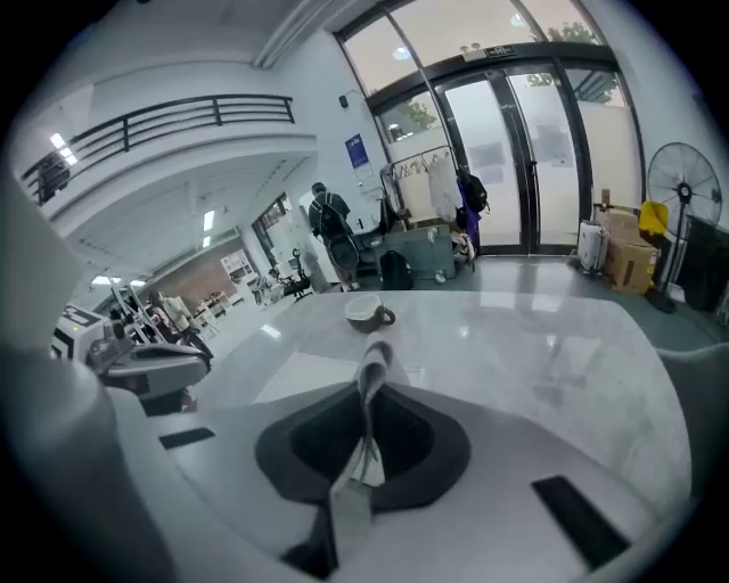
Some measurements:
please estimate depth for the box located at (304,377)
Answer in centimeters. A rough figure will do. Write numbers in words. Answer: Twenty-six centimetres.
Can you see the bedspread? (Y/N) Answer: N.
